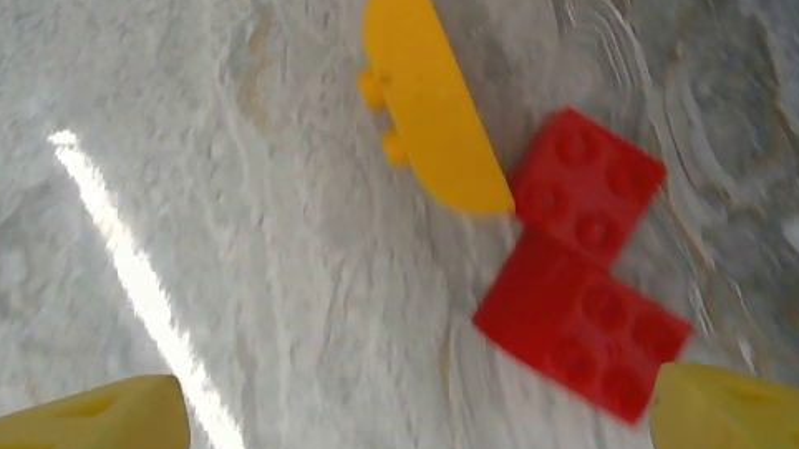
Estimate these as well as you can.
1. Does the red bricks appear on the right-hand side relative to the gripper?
yep
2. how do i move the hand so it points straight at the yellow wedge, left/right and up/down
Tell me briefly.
About 3 mm right and 16 mm up.
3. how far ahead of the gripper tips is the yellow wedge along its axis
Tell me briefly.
72 mm ahead.
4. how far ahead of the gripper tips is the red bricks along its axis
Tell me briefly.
Estimated 68 mm.
